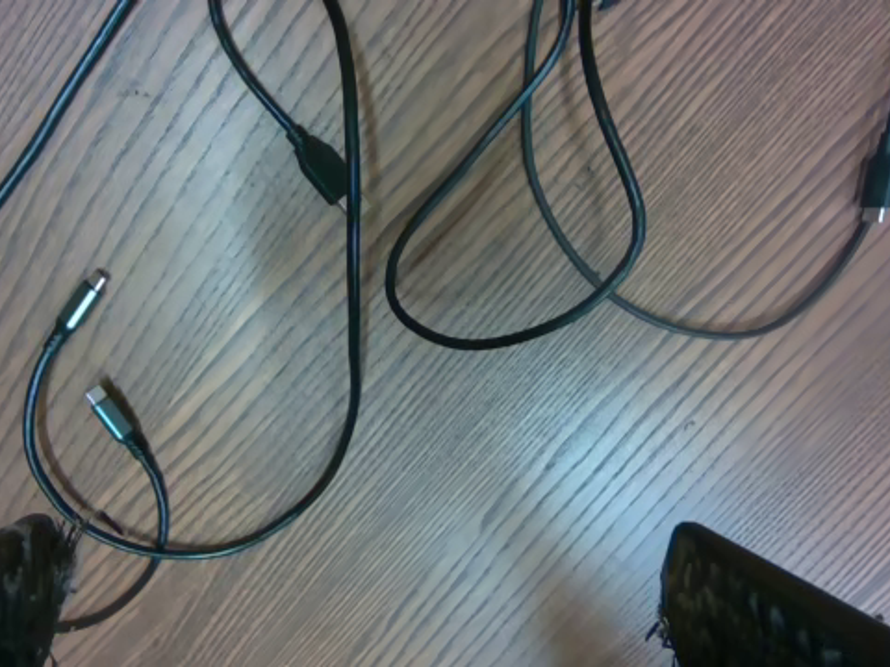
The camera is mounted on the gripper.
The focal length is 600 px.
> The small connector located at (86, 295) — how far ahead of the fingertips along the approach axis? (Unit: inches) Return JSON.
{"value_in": 7.2}
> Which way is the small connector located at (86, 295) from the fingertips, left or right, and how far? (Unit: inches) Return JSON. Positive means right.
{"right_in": -5.2}
